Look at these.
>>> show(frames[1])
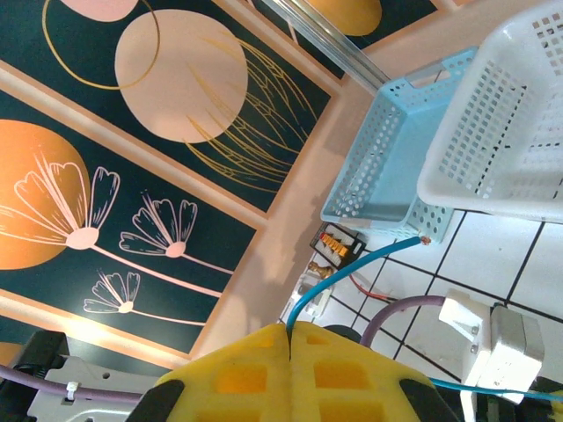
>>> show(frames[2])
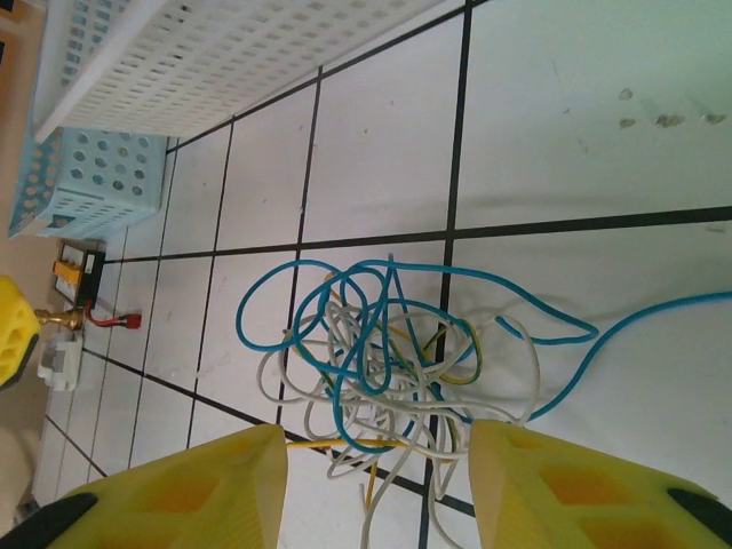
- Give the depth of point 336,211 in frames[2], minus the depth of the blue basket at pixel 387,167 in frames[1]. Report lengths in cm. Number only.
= -43.2
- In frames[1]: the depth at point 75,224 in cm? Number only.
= 63.5
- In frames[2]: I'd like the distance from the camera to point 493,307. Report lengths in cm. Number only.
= 16.4
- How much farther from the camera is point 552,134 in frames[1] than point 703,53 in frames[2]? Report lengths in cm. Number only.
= 28.8
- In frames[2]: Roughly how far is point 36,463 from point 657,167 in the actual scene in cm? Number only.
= 80.9
